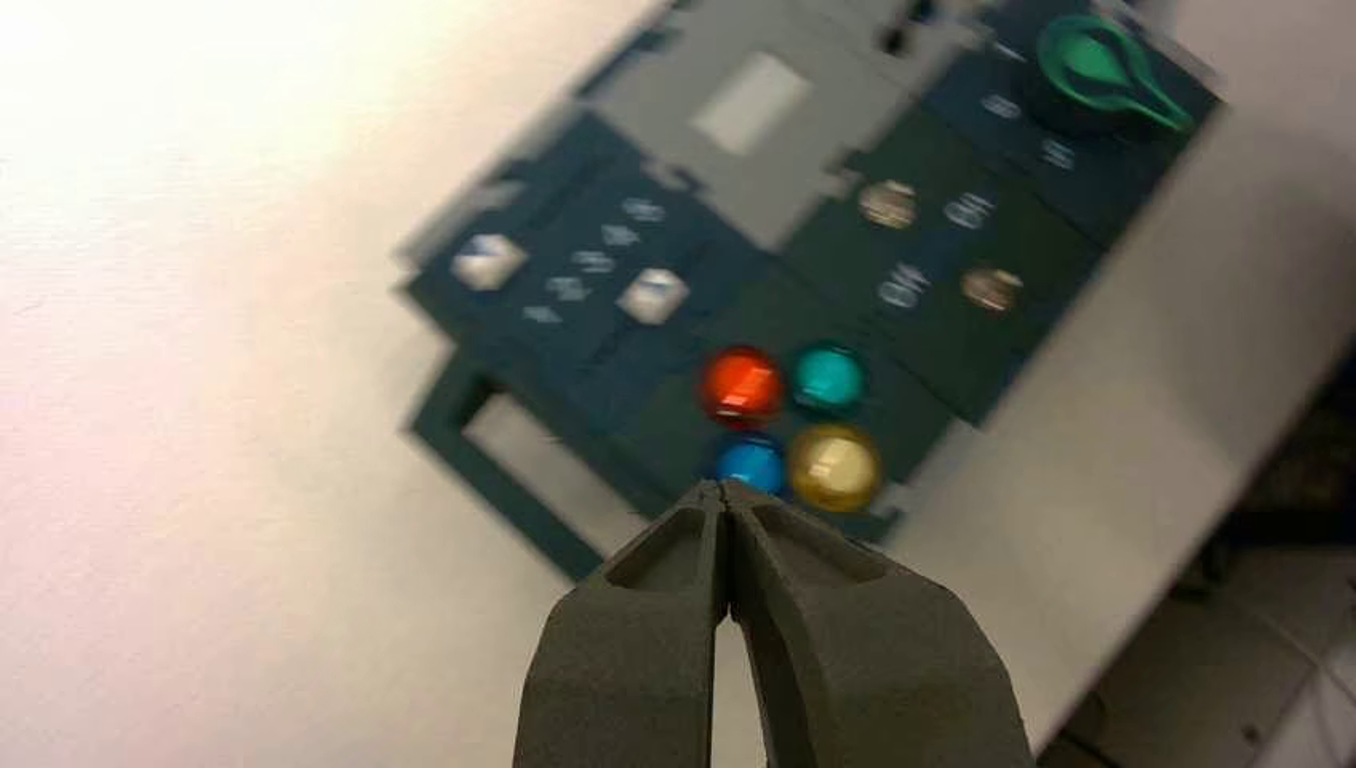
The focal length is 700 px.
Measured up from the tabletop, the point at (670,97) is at 8.6 centimeters.
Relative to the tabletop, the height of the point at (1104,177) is 8.6 centimeters.
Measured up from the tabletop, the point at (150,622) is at 0.0 centimeters.
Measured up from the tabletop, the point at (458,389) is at 8.6 centimeters.
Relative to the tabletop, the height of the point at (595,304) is 8.7 centimeters.
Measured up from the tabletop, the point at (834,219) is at 8.6 centimeters.
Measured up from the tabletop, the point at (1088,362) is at 0.0 centimeters.
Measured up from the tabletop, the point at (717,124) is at 8.5 centimeters.
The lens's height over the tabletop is 34.9 centimeters.
